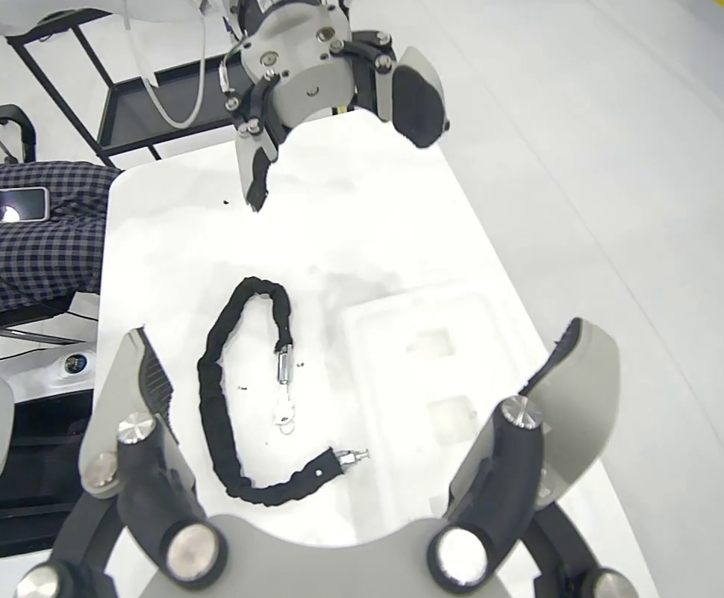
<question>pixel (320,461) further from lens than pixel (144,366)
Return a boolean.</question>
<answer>True</answer>
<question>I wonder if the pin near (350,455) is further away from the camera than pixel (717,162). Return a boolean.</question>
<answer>False</answer>
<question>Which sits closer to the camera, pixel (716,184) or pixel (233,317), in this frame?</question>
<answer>Pixel (233,317)</answer>
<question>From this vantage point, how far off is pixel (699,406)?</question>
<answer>96.0 centimetres</answer>
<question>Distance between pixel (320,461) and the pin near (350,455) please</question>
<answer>3.7 centimetres</answer>
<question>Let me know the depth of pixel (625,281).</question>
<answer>113.5 centimetres</answer>
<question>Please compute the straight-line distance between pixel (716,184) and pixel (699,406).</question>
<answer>88.2 centimetres</answer>
